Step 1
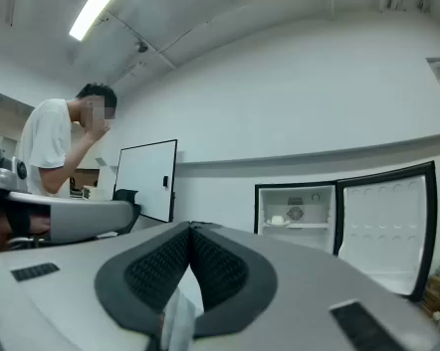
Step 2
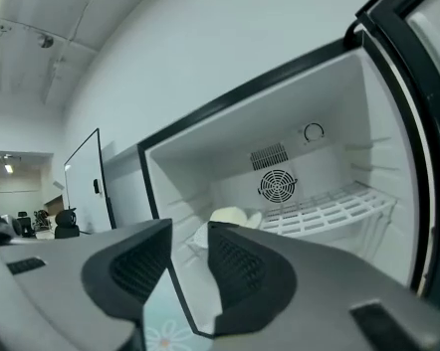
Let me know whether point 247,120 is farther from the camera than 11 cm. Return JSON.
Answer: {"result": true}
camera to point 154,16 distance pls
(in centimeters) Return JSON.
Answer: {"result_cm": 74}
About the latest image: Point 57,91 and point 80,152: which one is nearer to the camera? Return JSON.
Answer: {"result": "point 80,152"}
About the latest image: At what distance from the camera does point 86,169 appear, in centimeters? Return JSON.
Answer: {"result_cm": 102}
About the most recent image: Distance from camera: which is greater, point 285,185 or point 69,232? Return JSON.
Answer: {"result": "point 69,232"}
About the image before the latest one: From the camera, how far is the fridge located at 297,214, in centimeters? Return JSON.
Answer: {"result_cm": 91}
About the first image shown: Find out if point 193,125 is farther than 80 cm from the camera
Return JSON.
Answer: {"result": true}
